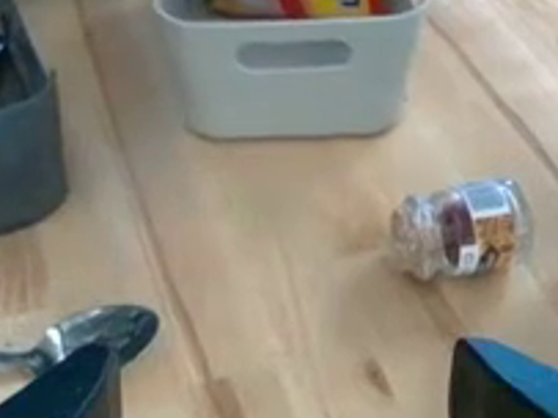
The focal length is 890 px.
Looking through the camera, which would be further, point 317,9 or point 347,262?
point 317,9

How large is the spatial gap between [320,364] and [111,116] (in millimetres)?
205

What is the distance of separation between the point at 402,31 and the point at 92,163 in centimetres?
17.9

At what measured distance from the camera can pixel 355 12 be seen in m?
0.510

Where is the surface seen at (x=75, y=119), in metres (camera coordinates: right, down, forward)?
(-0.118, -0.052, 0.514)

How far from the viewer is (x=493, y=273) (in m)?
0.433

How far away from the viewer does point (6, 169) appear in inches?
16.46

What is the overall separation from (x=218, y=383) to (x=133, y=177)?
0.140m

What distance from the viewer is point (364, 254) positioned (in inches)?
17.39

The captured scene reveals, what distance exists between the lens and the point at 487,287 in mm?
428

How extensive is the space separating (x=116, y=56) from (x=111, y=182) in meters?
0.114

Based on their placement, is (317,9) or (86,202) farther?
(317,9)

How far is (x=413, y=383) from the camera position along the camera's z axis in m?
0.390

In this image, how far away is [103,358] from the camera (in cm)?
10.1

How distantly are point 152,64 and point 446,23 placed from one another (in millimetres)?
187

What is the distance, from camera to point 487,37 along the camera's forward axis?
563 mm

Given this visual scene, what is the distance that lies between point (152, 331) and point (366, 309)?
0.328 ft

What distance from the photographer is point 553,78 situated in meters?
0.534

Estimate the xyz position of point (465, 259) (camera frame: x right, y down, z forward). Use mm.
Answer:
(84, 23, 409)

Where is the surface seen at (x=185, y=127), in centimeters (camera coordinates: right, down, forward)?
(-5.4, -4.6, 50.9)
